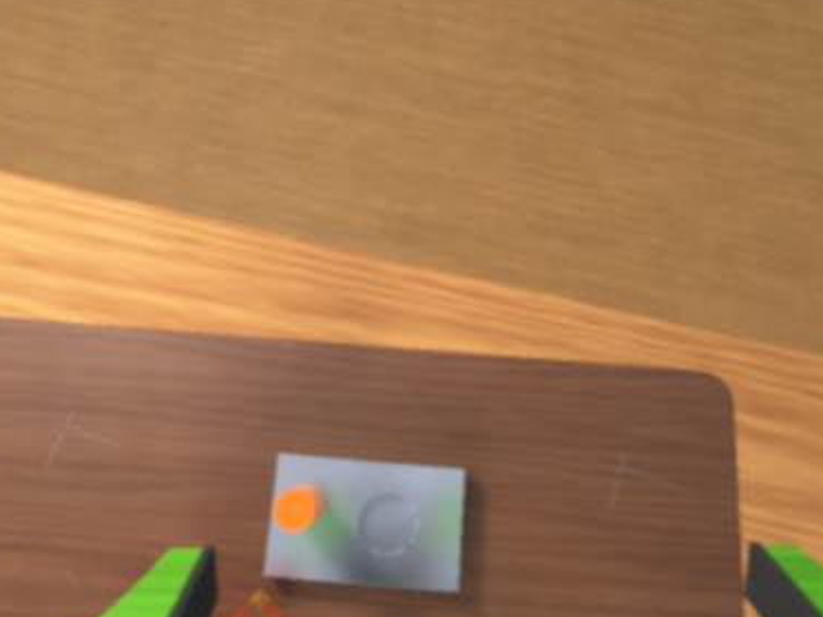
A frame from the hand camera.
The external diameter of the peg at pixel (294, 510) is 1.5 cm.
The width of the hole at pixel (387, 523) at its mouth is 2.5 cm.
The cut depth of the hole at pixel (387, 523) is 0.3 cm.
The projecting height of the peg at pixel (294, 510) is 4.7 cm.
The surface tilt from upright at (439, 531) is 90°.
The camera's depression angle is 77°.
